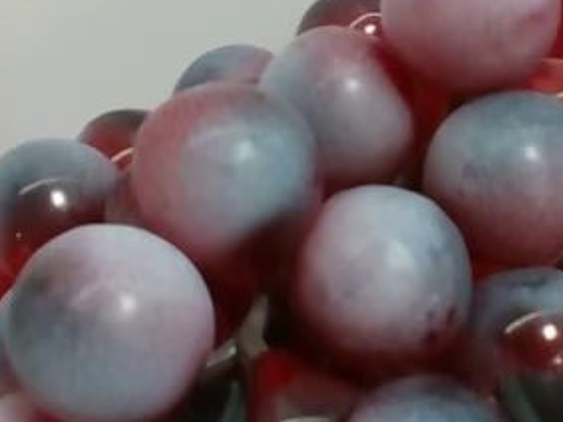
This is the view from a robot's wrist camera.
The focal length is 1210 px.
the grape at pixel (375, 279) width (real) ... 1.6 centimetres.
depth to the grape at pixel (375, 279) ... 10.7 centimetres.
